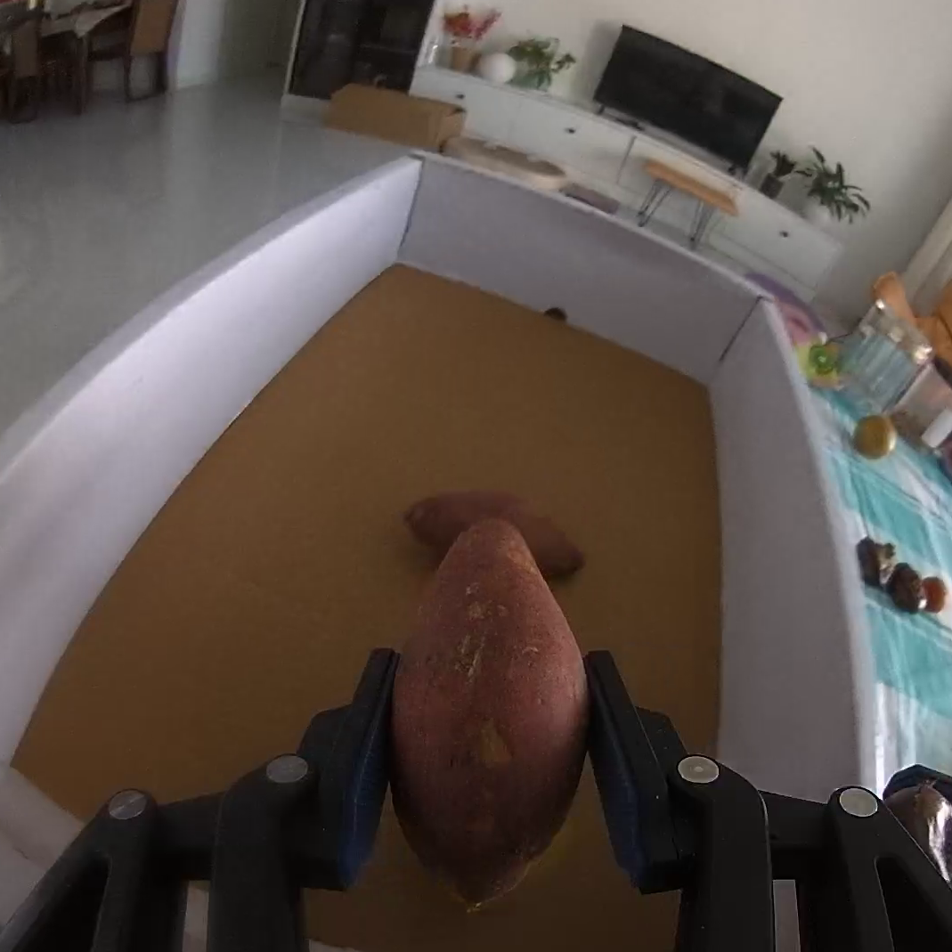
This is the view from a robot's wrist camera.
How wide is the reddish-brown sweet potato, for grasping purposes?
3.4 cm
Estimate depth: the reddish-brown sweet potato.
8.3 cm
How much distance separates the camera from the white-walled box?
26.6 cm
